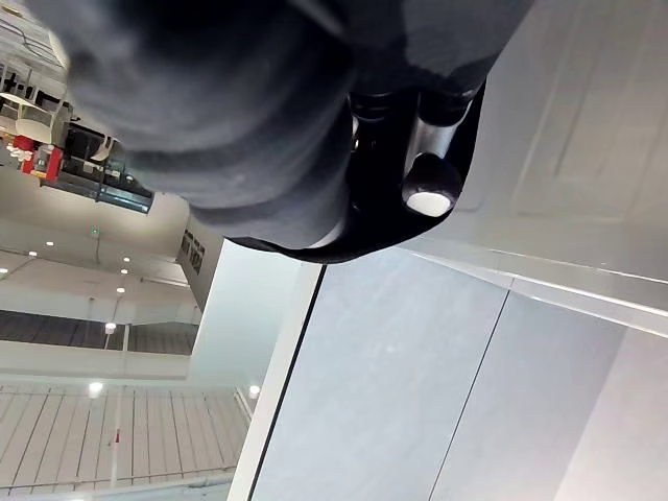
**From where the camera stands, is point (324, 164) or point (147, 114) closer?**
The closer one is point (147, 114).

**Point (248, 224) — depth?**
That's 7.4 cm.

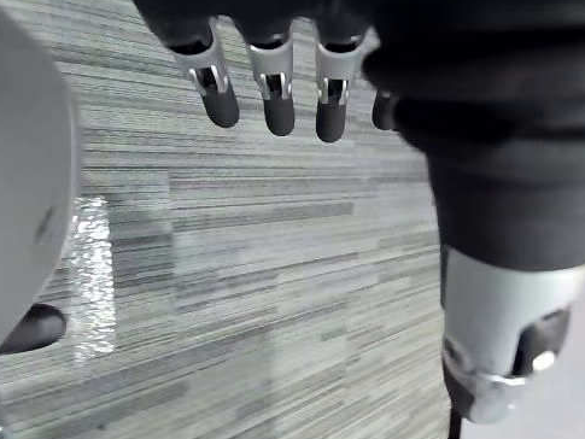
**From where the camera stands, is point (310, 327) or point (192, 315) closer?**
The closer one is point (192, 315).

**Point (550, 292) — depth?**
That's 8.5 cm.

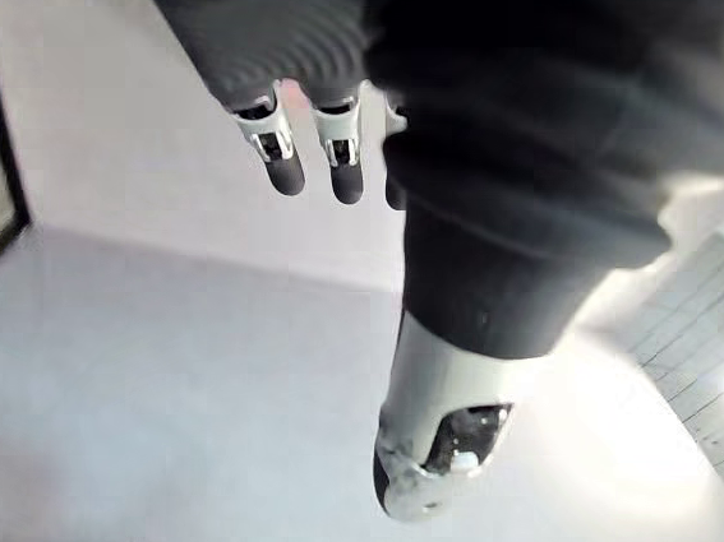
**From where the camera stands, is point (608, 500) or point (640, 260) closer?**
The closer one is point (640, 260).

**Point (28, 242) — depth?**
That's 117.2 cm.

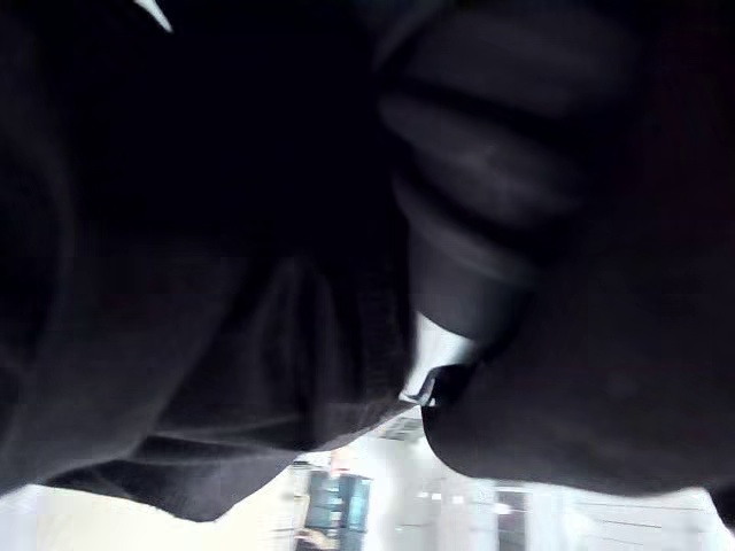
**Point (648, 53) — depth?**
That's 4.1 cm.

